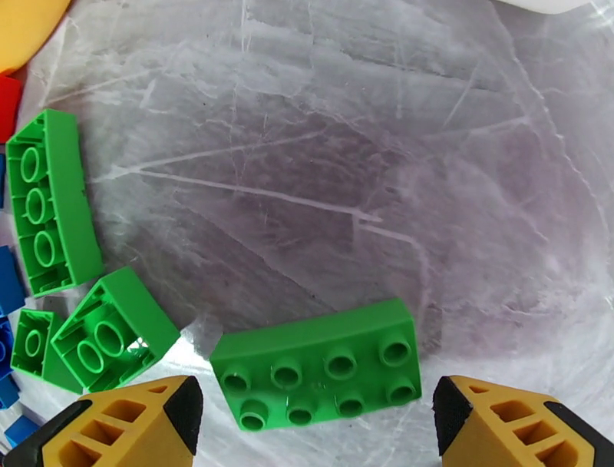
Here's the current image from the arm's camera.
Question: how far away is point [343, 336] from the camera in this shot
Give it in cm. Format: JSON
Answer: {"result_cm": 8.8}

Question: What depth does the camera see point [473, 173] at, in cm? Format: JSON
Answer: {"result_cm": 10.0}

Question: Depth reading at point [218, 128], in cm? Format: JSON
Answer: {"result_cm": 9.8}

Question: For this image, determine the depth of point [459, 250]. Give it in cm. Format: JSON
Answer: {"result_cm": 10.4}

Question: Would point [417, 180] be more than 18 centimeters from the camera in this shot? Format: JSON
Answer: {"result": false}

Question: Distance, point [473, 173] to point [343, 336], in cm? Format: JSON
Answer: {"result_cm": 6.9}

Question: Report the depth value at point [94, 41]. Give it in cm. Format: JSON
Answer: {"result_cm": 9.1}

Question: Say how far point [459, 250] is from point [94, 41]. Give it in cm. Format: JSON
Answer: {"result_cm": 16.9}

